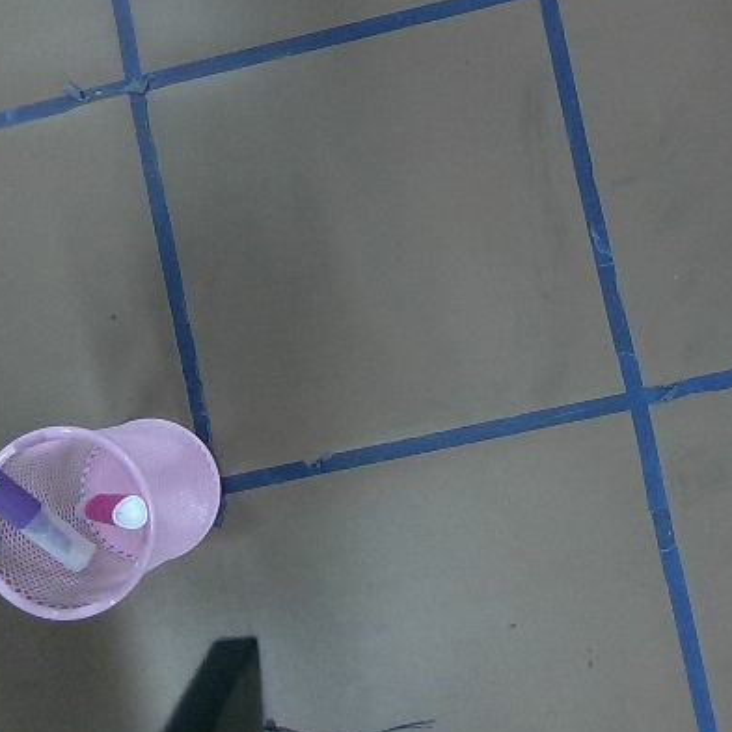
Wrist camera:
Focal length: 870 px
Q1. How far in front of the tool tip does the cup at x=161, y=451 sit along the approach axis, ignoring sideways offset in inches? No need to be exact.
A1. ~11 in

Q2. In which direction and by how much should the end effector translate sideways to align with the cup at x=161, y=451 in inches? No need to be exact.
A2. Left 6 in

